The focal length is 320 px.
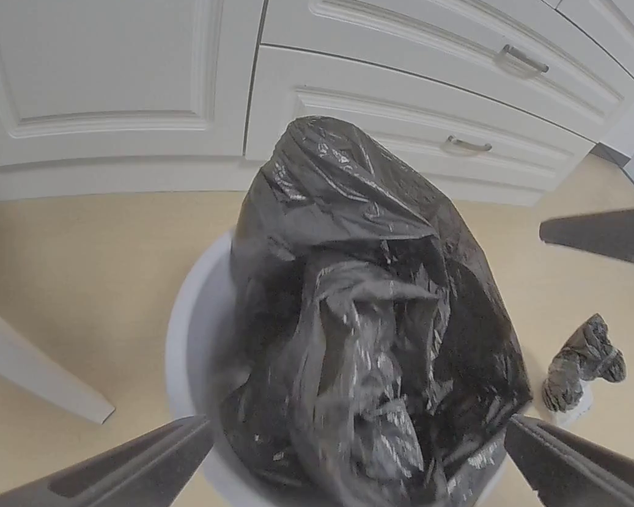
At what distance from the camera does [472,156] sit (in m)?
0.57

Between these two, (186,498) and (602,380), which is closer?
(186,498)

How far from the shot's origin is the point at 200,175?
51.0cm

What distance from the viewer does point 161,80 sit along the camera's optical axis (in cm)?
35.8

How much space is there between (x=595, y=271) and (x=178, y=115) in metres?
1.07

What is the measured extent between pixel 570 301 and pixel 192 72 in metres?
0.87

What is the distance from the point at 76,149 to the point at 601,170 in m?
2.11

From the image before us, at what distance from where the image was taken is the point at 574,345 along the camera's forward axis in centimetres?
37.5

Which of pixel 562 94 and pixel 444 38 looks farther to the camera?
pixel 562 94

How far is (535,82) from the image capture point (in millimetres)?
435

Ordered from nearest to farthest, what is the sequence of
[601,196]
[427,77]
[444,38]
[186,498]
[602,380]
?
[186,498] < [444,38] < [427,77] < [602,380] < [601,196]

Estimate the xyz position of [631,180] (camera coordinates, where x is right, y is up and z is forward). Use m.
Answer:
(2.130, 0.539, 1.508)

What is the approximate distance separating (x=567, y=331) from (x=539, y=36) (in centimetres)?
58.3

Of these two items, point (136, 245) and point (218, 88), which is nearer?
point (218, 88)

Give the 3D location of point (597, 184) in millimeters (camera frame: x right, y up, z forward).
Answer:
(1294, 343, 1123)

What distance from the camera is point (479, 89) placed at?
44.3 cm

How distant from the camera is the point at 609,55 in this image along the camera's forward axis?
38.0cm

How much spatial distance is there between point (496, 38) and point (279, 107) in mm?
336

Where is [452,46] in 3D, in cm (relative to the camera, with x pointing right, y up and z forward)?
(18.5, 29.9, 37.9)

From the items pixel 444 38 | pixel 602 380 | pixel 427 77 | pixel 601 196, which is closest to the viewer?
pixel 444 38

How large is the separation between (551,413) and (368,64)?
2.029 ft

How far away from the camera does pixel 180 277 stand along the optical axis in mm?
441

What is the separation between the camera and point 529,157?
1.969 ft
